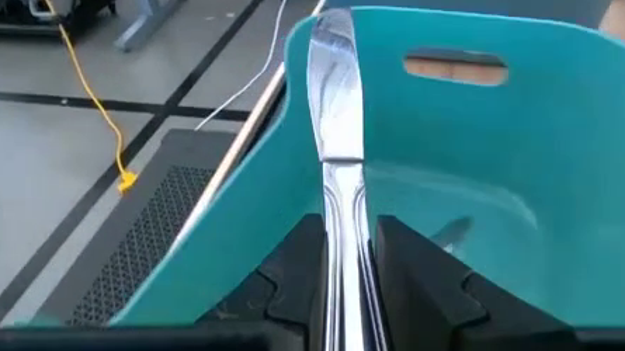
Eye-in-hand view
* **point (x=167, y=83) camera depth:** 86.1 in.
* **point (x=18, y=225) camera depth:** 62.8 in.
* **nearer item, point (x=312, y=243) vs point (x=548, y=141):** Point (x=312, y=243).
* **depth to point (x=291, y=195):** 11.3 in.
